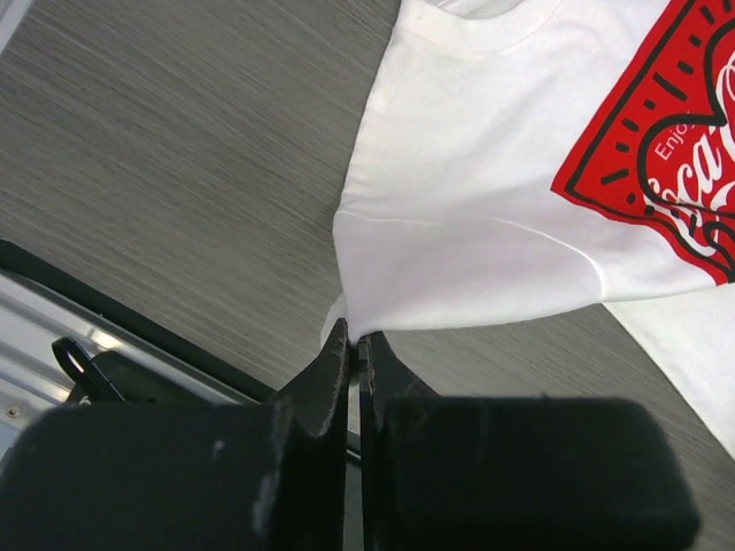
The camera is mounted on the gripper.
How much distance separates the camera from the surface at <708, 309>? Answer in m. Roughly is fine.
0.36 metres
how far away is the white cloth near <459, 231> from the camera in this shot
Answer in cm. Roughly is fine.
32 centimetres
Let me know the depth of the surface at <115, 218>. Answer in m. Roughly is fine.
0.31 metres
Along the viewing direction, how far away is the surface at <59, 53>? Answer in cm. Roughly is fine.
29 centimetres
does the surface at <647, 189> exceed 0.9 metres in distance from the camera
No
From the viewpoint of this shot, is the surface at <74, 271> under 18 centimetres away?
No
